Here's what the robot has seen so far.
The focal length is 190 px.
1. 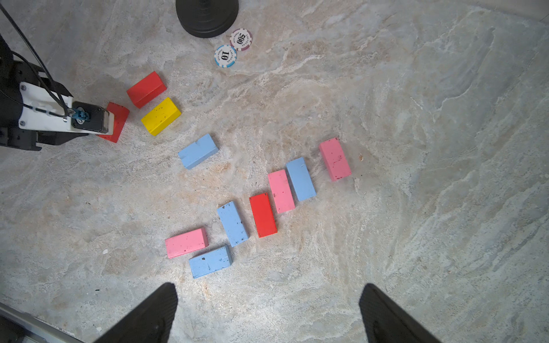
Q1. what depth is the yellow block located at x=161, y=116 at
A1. I'd estimate 32.8 cm.

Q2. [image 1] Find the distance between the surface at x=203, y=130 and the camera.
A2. 33.6 cm or so.

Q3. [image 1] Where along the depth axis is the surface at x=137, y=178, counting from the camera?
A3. It's about 33.3 cm away.

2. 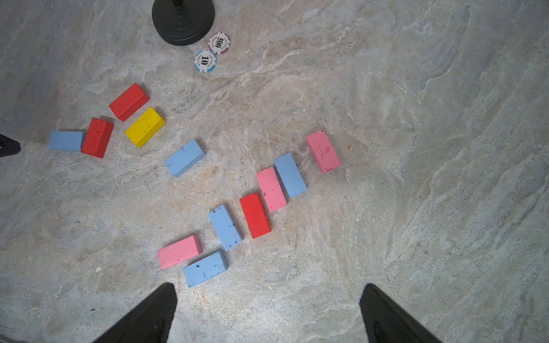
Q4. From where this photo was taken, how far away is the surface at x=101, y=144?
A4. 33.4 cm, roughly.

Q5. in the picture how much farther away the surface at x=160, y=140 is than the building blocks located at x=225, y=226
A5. 4.4 cm behind.

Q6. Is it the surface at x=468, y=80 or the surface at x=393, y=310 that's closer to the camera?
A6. The surface at x=393, y=310 is the nearer one.

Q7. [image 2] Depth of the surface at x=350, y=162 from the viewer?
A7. That's 30.4 cm.

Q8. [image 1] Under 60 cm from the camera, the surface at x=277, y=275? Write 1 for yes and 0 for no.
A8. 1

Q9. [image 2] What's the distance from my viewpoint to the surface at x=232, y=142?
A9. 32.4 cm.

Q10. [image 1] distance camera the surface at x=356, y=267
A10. Somewhere near 29.3 cm.

